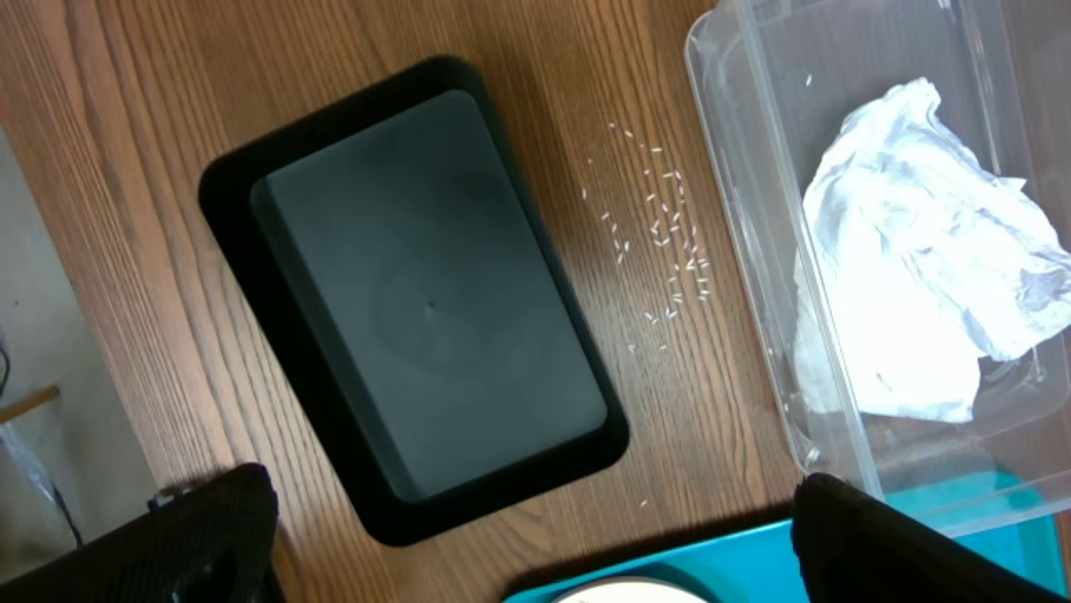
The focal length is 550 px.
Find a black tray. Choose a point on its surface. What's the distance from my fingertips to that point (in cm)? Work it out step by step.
Where the fingertips would meet: pixel (532, 496), depth ≈ 9.5 cm
Black tray: pixel (374, 216), depth ≈ 36.4 cm
Forward = object depth - fingertip depth = 36.4 - 9.5 = 26.9 cm
Right of the fingertips ≈ -10.9 cm
Down from the fingertips ≈ -9.2 cm
Total distance = sqrt(forward^2 + right^2 + down^2) = sqrt(26.9^2 + (-10.9)^2 + (-9.2)^2) = 30.4 cm
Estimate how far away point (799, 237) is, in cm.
27.5
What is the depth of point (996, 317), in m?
0.31
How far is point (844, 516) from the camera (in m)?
0.08
